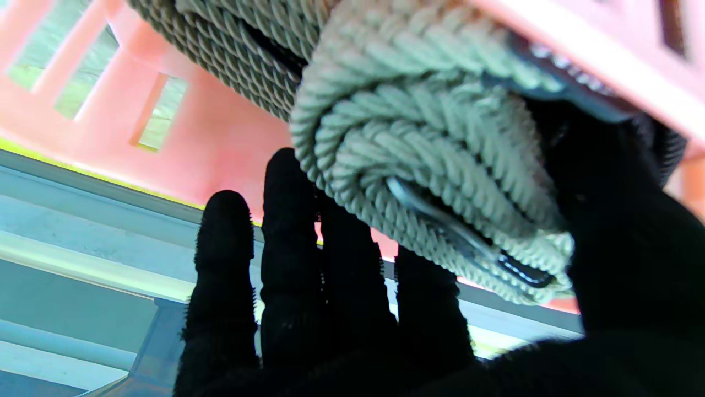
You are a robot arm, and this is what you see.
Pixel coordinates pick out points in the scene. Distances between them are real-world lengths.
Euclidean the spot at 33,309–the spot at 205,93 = 14.6 inches.
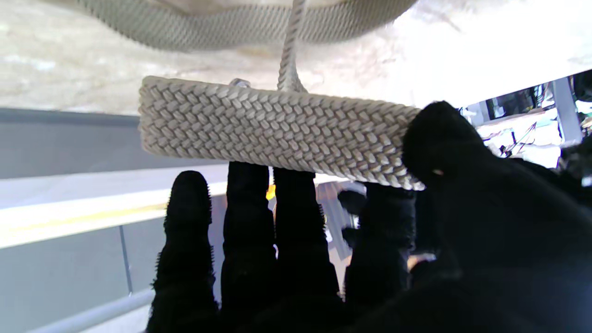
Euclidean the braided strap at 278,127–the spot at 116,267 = 12.6 inches.
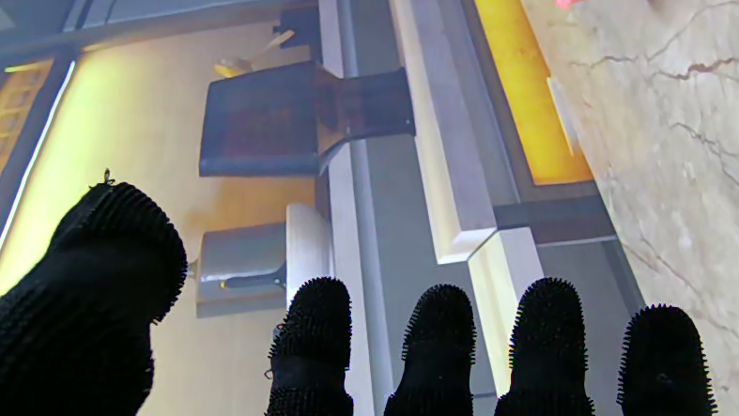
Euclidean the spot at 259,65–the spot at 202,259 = 11.8 inches.
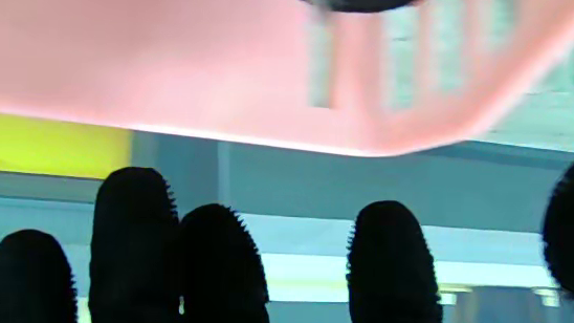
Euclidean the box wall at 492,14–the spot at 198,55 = 3.4 inches.
